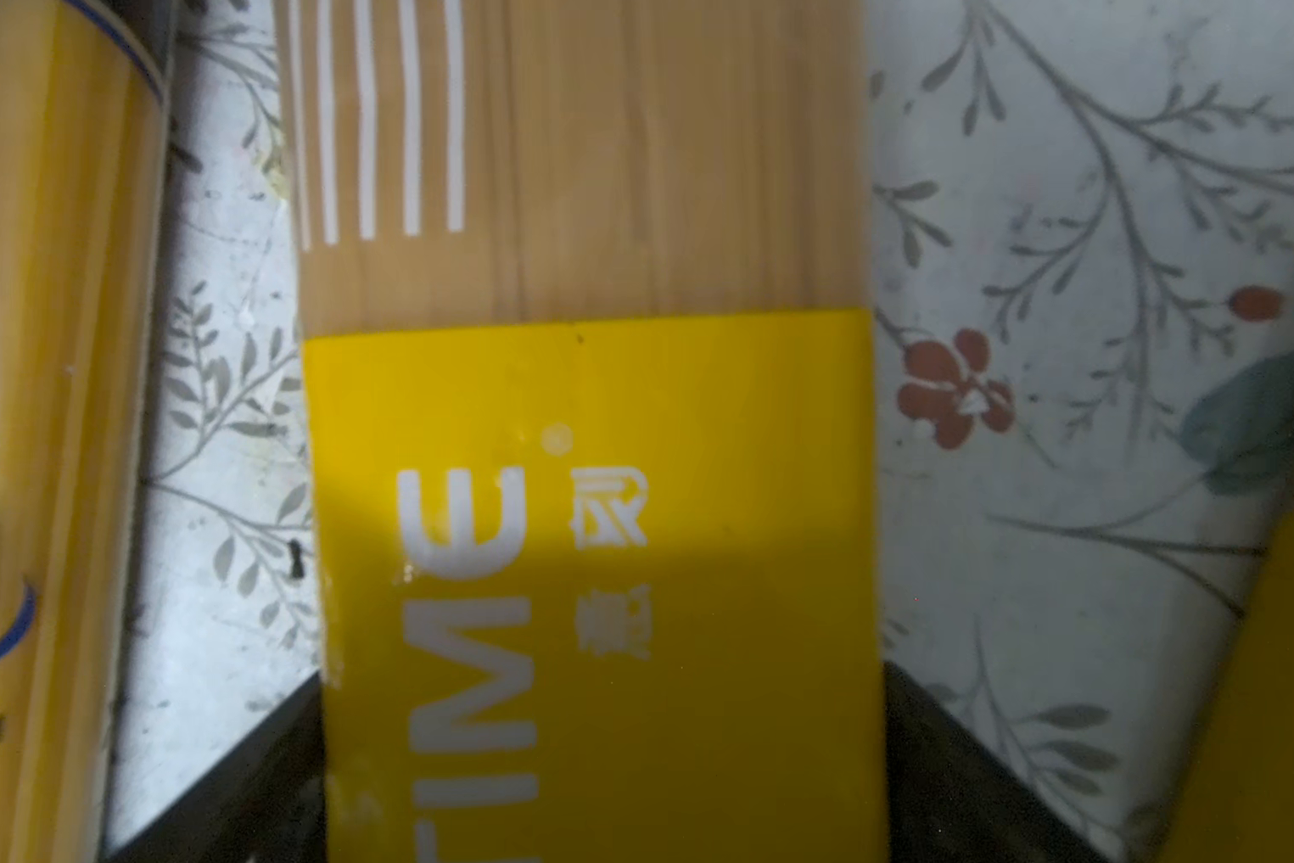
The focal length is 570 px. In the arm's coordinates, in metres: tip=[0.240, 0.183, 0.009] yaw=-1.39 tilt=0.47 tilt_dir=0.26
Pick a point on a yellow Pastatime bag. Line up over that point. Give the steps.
Yellow Pastatime bag: at (583, 402)
Where the gripper would land: (605, 689)
Error right in the picture ≈ -0.002 m
Error up in the picture ≈ 0.047 m
Picture right, in the arm's axes = (cos(yaw), sin(yaw)) = (cos(-1.39), sin(-1.39)) = (0.180, -0.984)
Picture up, in the arm's axes = (-sin(yaw), cos(yaw)) = (0.984, 0.180)
Move = error right * picture right + error up * picture up = -0.002 * (0.180, -0.984) + 0.047 * (0.984, 0.180) = (0.046, 0.010) m
Goal = tip + move = (0.240, 0.183) + (0.046, 0.010) = (0.286, 0.193) m
Length of the move = sqrt(0.046^2 + 0.010^2) = 0.047 m
Lined up already (within 0.02 m)? 0.047 >= 0.02, so no
